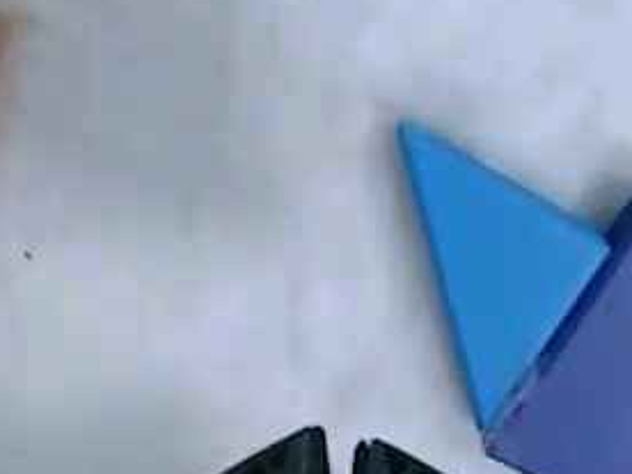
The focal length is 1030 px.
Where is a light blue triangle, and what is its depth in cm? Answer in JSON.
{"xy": [507, 269], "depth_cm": 14.2}
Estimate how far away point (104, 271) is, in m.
0.155
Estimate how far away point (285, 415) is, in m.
0.162
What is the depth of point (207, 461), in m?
0.165
